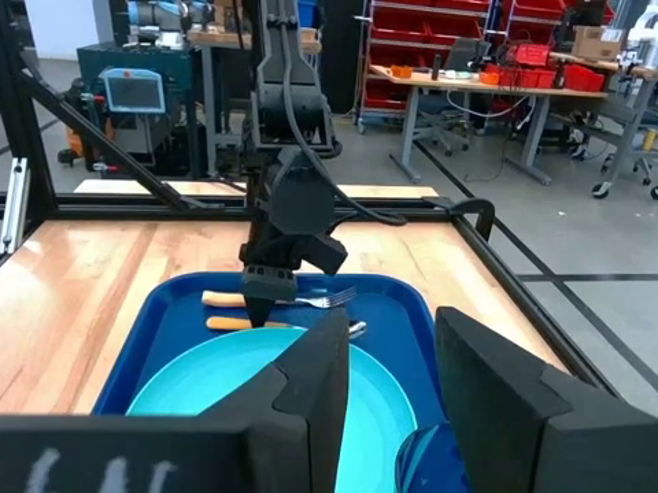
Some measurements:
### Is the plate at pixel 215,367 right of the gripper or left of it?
Horizontally, the plate at pixel 215,367 is offset from the gripper to the left.

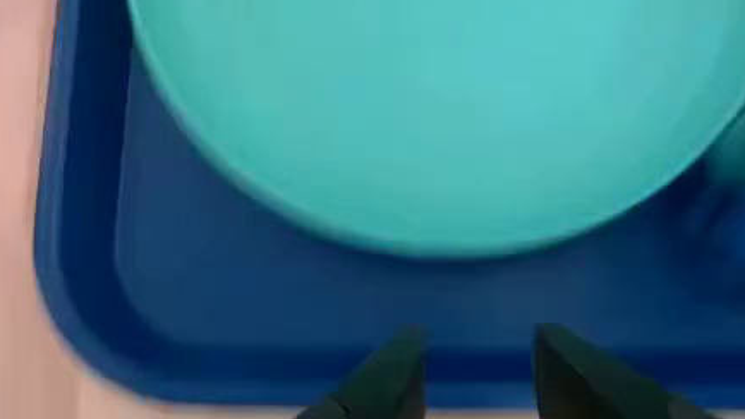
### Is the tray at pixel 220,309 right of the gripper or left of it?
Horizontally, the tray at pixel 220,309 is offset from the gripper to the left.

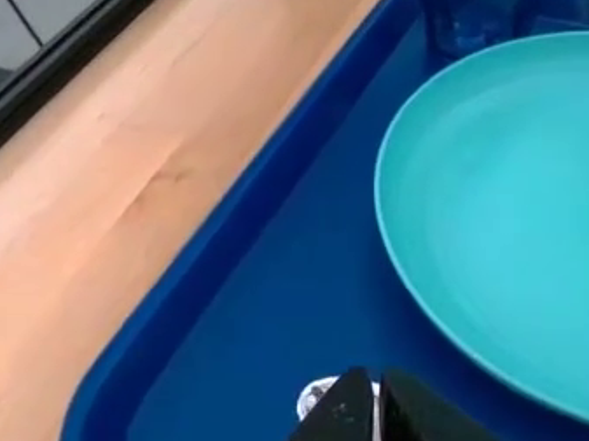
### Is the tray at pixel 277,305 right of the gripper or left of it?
Horizontally, the tray at pixel 277,305 is offset from the gripper to the left.

